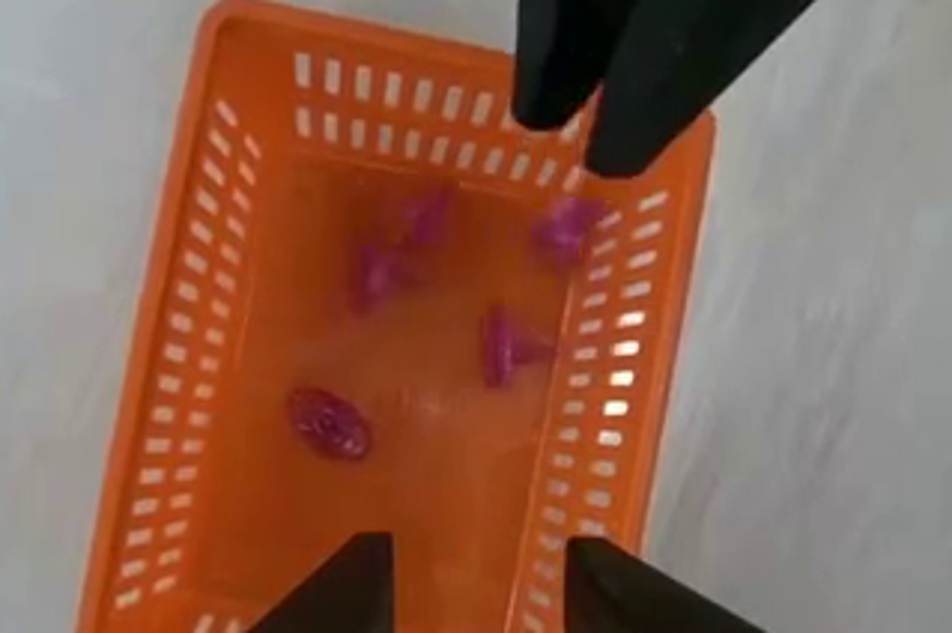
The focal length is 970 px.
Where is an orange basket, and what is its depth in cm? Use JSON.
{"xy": [344, 114], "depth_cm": 23.7}
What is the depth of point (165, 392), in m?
0.22
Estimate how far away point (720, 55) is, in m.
0.13
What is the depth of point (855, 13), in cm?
26.8
